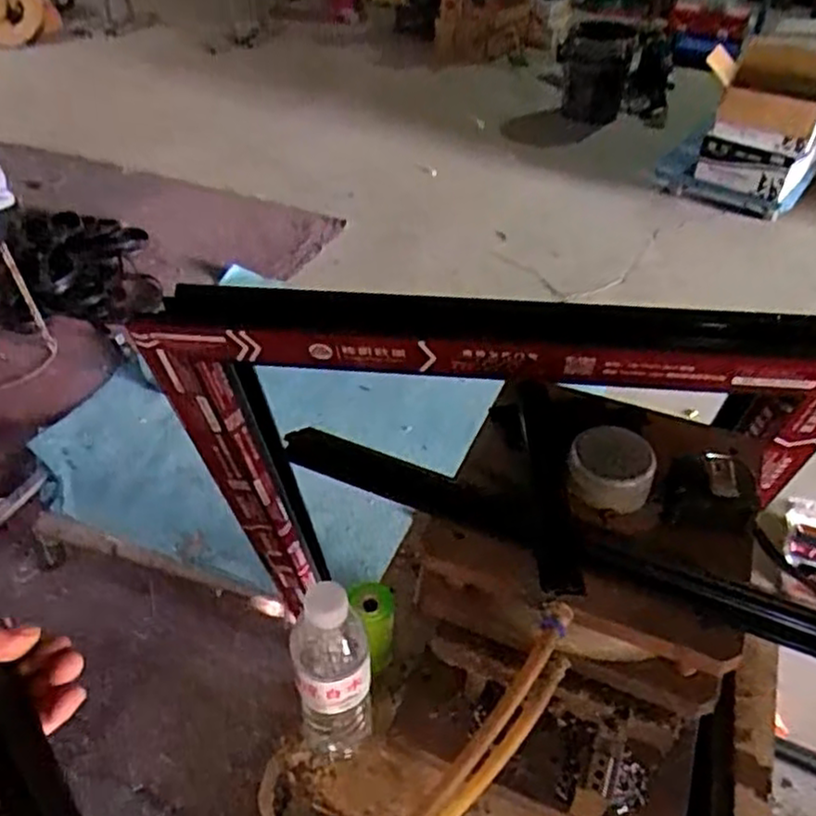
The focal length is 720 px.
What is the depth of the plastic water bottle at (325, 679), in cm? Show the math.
Edges: (320, 581), (347, 755)
Real size ≈ 14.8 cm
Size in pixels = √((347 − 320)² + (755 − 581)²) = 176 px
Distance = focal length × real size ÷ size in pixels = 720 × 14.8 ÷ 176 = 60.5 cm
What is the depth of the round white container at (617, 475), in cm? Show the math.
Edges: (567, 465), (657, 465)
Real size ≈ 6.5 cm
Size in pixels = 657 − 567 = 90 px
Distance = focal length × real size ÷ size in pixels = 720 × 6.5 ÷ 90 = 52.0 cm
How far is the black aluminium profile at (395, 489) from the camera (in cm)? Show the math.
Edges: (285, 441), (534, 527)
Real size ≈ 20.0 cm
Size in pixels = √((534 − 285)² + (527 − 441)²) = 263 px
Distance = focal length × real size ÷ size in pixels = 720 × 20.0 ÷ 263 = 54.8 cm
